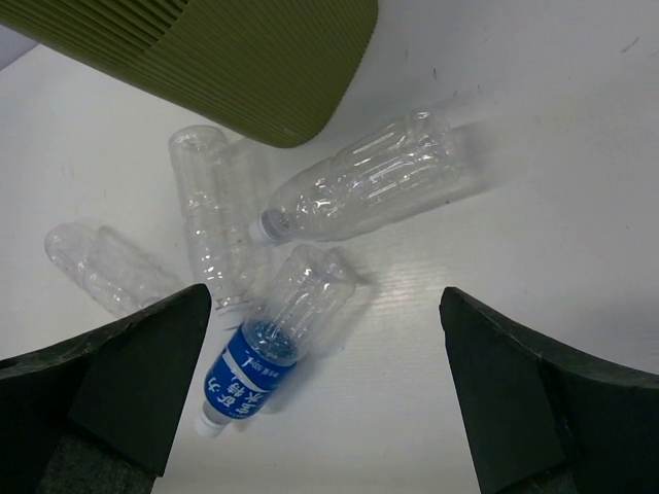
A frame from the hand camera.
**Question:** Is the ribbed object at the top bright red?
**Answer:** No, it's olive green.

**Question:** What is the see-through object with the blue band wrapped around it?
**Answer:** It is a clear plastic bottle.

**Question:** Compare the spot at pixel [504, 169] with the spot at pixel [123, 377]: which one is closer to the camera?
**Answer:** It looks like the spot at pixel [123, 377] is nearer.

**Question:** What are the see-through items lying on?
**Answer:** They are lying on a plain white surface.

